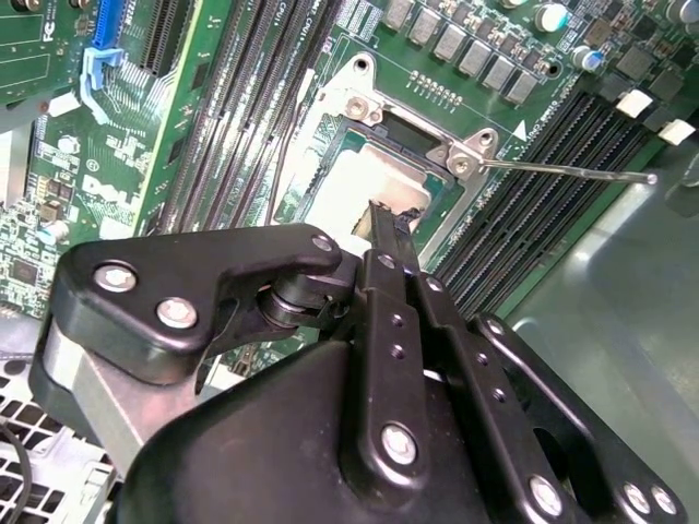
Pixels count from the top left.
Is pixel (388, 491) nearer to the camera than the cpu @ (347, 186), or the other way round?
That's pixel (388, 491).
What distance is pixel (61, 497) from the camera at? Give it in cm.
Approximately 22.6 cm.
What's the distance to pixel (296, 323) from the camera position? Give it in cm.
Around 11.0 cm.
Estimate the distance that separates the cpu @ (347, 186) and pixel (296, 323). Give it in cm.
Roughly 8.0 cm in a straight line.
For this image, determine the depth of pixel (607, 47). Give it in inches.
Pixel (607, 47) sits about 5.9 in away.
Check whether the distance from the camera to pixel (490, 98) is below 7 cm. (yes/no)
no
